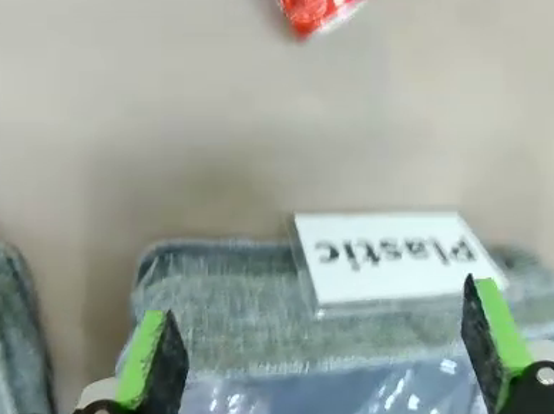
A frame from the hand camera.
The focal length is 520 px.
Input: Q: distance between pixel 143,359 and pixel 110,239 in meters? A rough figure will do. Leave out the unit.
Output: 0.18
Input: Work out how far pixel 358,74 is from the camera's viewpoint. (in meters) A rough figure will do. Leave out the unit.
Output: 0.29
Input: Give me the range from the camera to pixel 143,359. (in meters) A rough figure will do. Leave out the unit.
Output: 0.13
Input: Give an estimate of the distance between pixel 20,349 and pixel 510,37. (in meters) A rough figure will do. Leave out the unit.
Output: 0.35
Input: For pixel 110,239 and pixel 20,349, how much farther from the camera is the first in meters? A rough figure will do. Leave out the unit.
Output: 0.04
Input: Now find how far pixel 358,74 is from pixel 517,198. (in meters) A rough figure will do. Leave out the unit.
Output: 0.15
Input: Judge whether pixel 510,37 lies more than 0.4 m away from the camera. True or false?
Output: false
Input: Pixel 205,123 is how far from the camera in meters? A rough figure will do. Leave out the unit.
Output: 0.28
